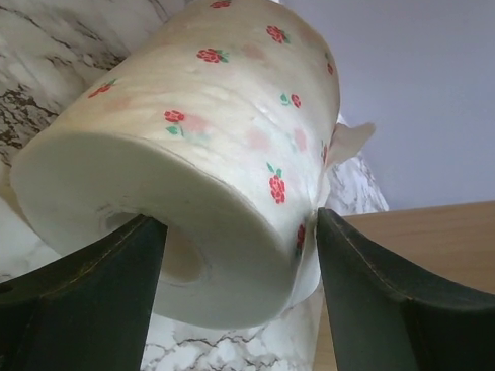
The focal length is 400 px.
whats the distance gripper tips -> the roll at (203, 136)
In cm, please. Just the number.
5.0
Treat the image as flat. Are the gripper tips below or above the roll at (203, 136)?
below
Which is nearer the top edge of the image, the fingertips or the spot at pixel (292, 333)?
the fingertips
